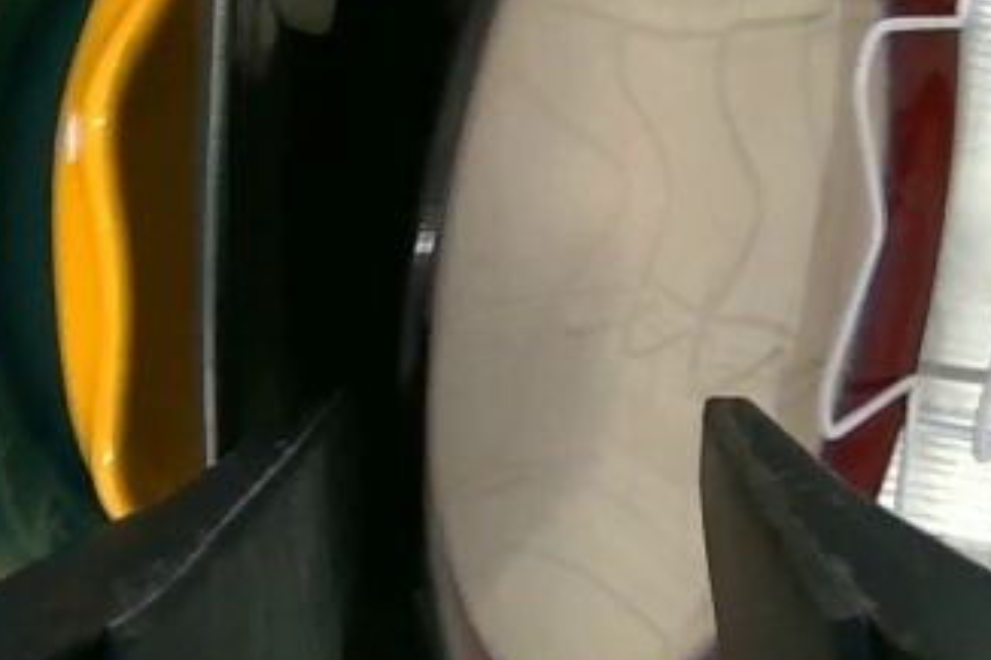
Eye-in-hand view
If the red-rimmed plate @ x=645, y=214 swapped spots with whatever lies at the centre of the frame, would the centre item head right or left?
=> right
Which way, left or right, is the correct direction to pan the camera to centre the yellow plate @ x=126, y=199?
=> left
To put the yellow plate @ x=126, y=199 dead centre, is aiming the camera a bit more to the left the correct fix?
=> yes
